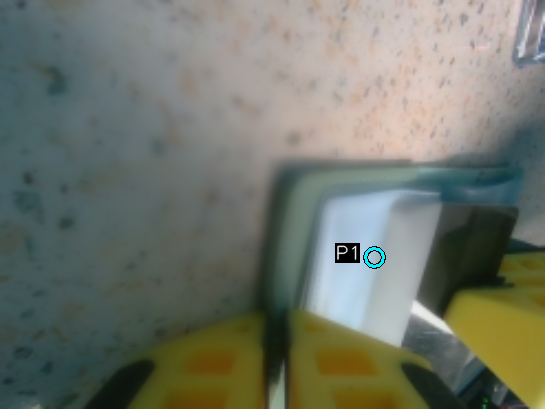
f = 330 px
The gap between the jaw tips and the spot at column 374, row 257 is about 0.039 m.
